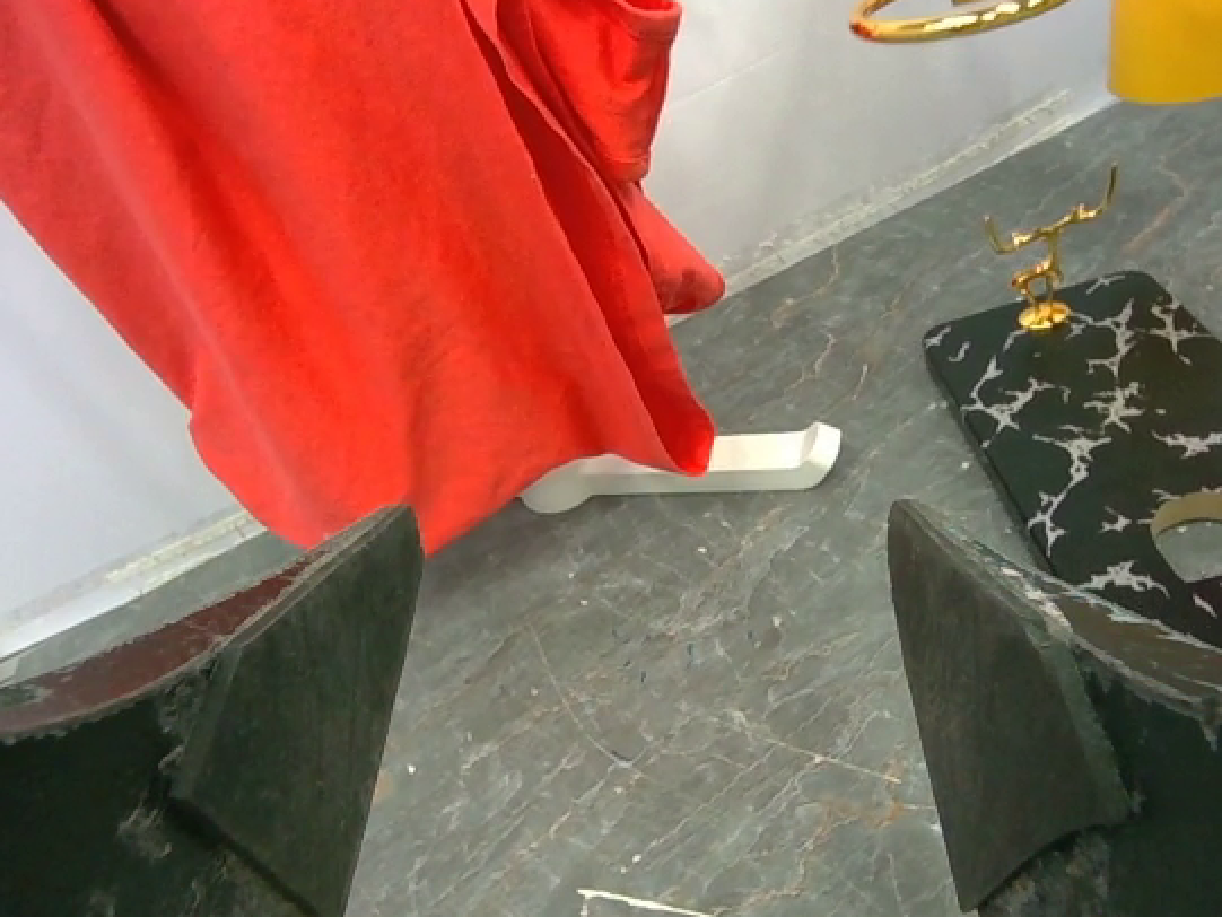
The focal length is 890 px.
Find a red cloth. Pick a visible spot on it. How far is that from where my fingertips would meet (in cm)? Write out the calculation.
Where the fingertips would meet: at (650, 521), depth ≈ 14.9 cm
Red cloth: at (321, 116), depth ≈ 34.7 cm
Forward = object depth - fingertip depth = 34.7 - 14.9 = 19.8 cm
Right of the fingertips ≈ -13.3 cm
Down from the fingertips ≈ -13.5 cm
Distance = √(forward² + right² + down²) = √(19.8² + (-13.3)² + (-13.5)²) = 27.4 cm
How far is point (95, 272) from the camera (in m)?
0.416
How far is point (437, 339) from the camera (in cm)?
40.7
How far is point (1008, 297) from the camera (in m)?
0.579
